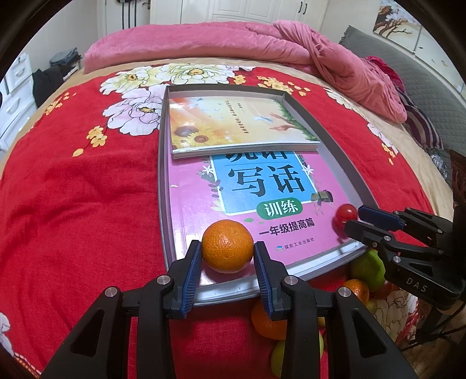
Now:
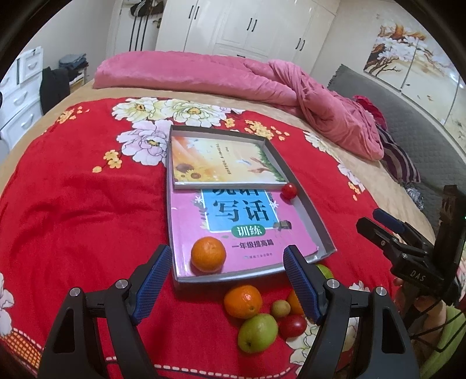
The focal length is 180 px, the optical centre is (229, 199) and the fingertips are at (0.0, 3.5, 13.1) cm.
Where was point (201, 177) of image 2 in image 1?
[208, 139]
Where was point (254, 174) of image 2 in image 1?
[278, 132]
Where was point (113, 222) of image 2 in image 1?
[98, 216]
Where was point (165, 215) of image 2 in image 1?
[161, 197]
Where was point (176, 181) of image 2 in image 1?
[174, 148]
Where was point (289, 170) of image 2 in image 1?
[320, 126]
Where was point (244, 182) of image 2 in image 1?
[267, 142]
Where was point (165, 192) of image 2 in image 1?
[160, 164]
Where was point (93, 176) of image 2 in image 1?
[73, 161]
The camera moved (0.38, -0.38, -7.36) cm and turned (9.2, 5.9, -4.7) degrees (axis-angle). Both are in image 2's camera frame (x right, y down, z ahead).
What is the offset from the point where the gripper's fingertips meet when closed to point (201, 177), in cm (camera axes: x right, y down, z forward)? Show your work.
Same point in image 1: (208, 139)
Lens distortion: too large to triangulate
Depth: about 27.6 cm
Right of the camera: about -4.4 cm
Down from the camera: about -3.5 cm
From the fingertips = (right, down, depth) - fingertips = (-4.4, -3.5, 27.6) - (0.0, 3.5, 13.1) = (-4.4, -7.0, 14.5) cm
Would closing now pinch that exact spot? no
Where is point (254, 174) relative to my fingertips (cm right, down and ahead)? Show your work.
Same point in image 1: (278, 132)
Lens distortion: small
Corrected for the turn = (278, 132) rotated by (-9.2, -5.9, 4.7) degrees = (261, 168)
Shift in x = 261 - 254 = 7 px, too small to triangulate
Depth: about 32.1 cm
Right of the camera = (x - centre x) * depth / focal length = (254 - 229) * 32.1 / 180 = 4.5 cm
Down from the camera = (y - centre y) * depth / focal length = (174 - 199) * 32.1 / 180 = -4.5 cm
From the fingertips = (right, down, depth) - fingertips = (4.5, -4.5, 32.1) - (0.0, 3.5, 13.1) = (4.5, -8.0, 19.0) cm
Would closing now pinch that exact spot? no
